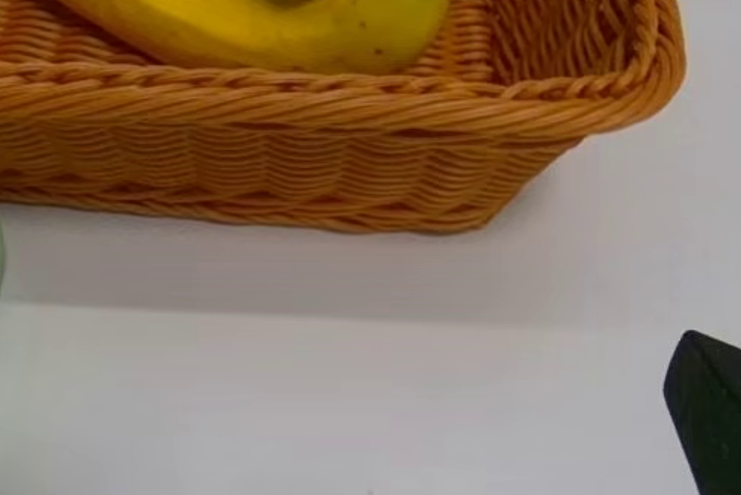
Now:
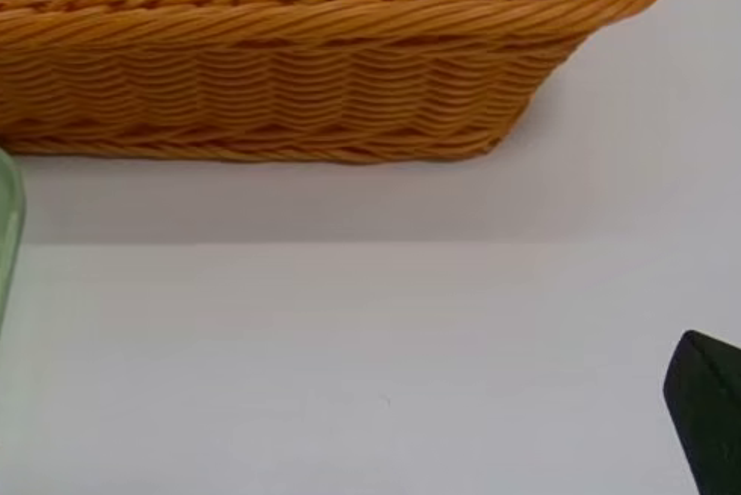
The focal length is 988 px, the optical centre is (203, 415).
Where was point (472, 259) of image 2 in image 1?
[460, 343]
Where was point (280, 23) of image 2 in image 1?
[279, 110]
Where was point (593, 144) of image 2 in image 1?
[587, 224]
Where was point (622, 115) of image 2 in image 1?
[617, 194]
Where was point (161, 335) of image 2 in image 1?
[140, 410]
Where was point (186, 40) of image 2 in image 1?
[180, 120]
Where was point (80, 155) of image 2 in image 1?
[64, 206]
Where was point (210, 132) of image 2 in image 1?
[199, 194]
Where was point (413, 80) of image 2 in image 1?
[411, 164]
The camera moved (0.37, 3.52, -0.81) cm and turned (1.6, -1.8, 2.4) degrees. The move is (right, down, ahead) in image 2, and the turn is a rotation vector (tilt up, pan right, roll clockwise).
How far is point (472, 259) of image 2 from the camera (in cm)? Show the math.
In image 1: (460, 343)
Lens distortion: small
Without the rotation = (460, 343) rotated by (-1.6, 1.8, -2.4) degrees = (490, 359)
Parallax in y = 359 − 259 = 100 px
Pixels from centre = 359 − 415 = -56 px
Depth = (focal length × move down − pixels from centre × move ahead) / parallax = (988 × 3.52 − (-56) × (-0.81)) / 100 = (3477.76 − 45.36) / 100 = 3432.4 / 100 = 34.3 cm
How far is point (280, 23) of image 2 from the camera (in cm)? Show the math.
In image 1: (279, 110)
Lens distortion: small
Without the rotation = (279, 110) rotated by (-1.6, 1.8, -2.4) degrees = (297, 136)
Parallax in y = 136 − 23 = 113 px
Pixels from centre = 136 − 415 = -279 px
Depth = (focal length × move down − pixels from centre × move ahead) / parallax = (988 × 3.52 − (-279) × (-0.81)) / 113 = (3477.76 − 225.99) / 113 = 3251.77 / 113 = 28.8 cm
